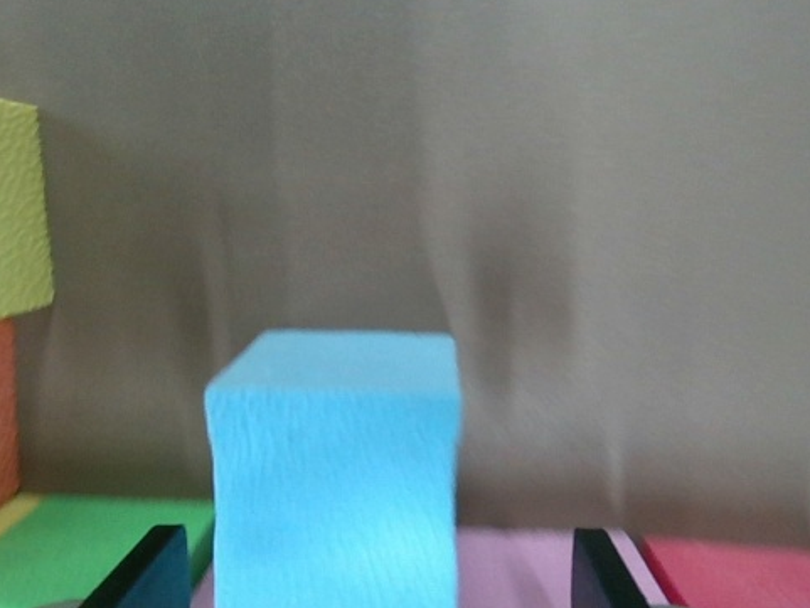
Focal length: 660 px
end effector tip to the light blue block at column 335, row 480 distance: 3.3 cm
